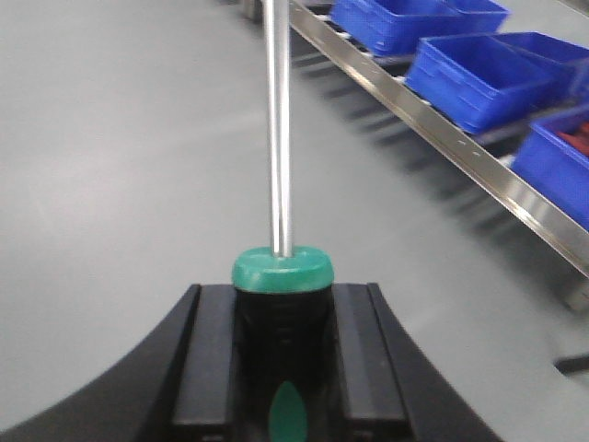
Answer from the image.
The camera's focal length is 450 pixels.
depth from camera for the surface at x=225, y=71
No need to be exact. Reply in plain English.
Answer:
Close to 210 cm.
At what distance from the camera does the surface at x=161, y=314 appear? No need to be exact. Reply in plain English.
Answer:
The surface at x=161, y=314 sits about 127 cm away.
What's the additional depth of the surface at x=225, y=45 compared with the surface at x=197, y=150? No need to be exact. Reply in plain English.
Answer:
About 52 cm further away.
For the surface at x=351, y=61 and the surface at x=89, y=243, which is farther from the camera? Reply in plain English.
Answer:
The more distant is the surface at x=351, y=61.
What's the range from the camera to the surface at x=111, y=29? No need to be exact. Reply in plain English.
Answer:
Depth: 219 cm.
